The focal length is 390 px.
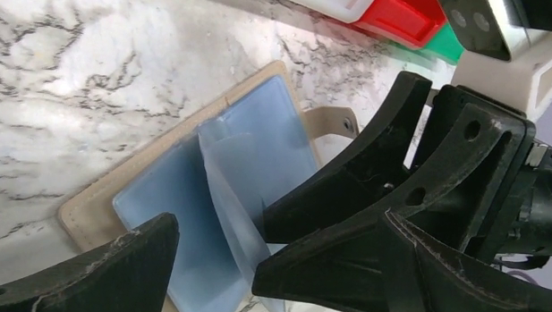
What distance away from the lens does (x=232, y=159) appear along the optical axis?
0.21 m

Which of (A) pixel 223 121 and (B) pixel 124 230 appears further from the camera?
(A) pixel 223 121

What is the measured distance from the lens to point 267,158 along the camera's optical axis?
238mm

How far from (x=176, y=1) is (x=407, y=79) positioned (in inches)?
4.81

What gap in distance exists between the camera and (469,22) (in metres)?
0.17

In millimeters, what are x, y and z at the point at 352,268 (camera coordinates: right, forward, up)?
(34, 166, -50)

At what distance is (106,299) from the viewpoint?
0.301 feet

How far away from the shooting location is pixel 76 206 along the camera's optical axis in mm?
159

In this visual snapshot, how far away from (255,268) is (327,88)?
168 millimetres

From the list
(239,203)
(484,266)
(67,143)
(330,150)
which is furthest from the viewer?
(330,150)

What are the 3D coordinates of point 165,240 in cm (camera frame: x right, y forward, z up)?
(-3.8, 13.4, -2.9)

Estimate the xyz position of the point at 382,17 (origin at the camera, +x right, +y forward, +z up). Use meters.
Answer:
(0.079, 0.284, 0.102)

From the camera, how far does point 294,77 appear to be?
0.874 feet

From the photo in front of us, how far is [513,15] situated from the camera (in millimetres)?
150

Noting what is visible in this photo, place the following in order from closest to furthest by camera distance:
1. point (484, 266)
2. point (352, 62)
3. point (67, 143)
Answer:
point (484, 266) → point (67, 143) → point (352, 62)

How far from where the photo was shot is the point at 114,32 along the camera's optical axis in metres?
0.17

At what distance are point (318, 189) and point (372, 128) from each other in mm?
44

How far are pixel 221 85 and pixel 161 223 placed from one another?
10.7 centimetres

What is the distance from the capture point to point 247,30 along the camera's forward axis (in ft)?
0.76

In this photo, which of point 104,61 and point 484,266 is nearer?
point 484,266

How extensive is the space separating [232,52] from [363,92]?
0.498ft

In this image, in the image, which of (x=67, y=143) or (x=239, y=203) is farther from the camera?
(x=239, y=203)

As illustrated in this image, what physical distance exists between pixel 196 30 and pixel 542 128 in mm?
687
